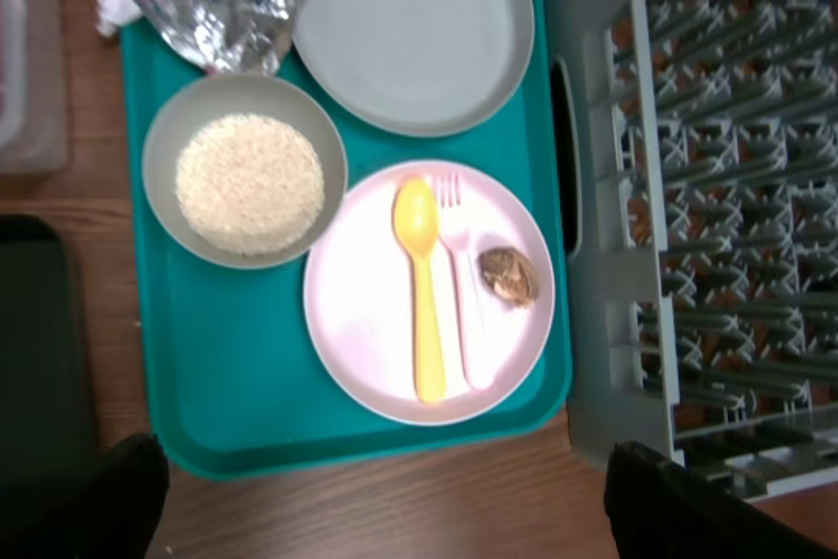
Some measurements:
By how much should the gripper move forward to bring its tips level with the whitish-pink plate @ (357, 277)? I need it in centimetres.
25.3 centimetres more.
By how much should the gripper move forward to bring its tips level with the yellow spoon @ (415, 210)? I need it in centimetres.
27.4 centimetres more.
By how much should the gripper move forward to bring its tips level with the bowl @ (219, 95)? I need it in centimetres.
26.4 centimetres more.
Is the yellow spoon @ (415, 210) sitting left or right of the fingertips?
Should be right.
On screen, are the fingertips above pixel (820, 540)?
Yes.
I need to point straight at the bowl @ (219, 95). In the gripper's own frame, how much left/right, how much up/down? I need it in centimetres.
The alignment correction needed for the bowl @ (219, 95) in the gripper's own frame is 10.6 centimetres left and 3.8 centimetres up.
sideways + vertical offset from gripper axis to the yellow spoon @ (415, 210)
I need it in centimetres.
It's 1.9 centimetres right and 4.1 centimetres down in the gripper's frame.
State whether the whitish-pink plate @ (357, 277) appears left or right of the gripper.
Left!
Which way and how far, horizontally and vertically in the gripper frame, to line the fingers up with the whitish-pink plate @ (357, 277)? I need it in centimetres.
Go 2.1 centimetres left and 8.4 centimetres down.
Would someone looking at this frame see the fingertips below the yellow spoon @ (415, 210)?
Yes.
